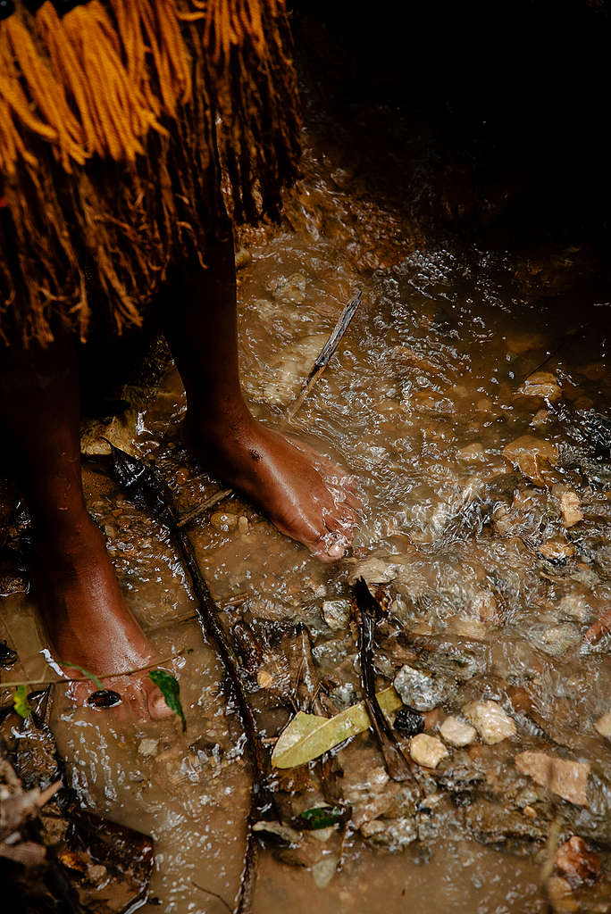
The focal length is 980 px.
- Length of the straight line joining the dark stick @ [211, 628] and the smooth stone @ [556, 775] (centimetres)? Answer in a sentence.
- The real-world distance between the dark stick @ [211, 628] and the smooth stone @ [556, 775] is approximately 43.0cm.
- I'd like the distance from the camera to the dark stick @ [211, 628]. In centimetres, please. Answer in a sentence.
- The distance between the lens and the dark stick @ [211, 628] is 119.1cm.
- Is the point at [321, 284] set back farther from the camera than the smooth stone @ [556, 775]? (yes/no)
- yes
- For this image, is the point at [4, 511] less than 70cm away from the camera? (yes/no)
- no
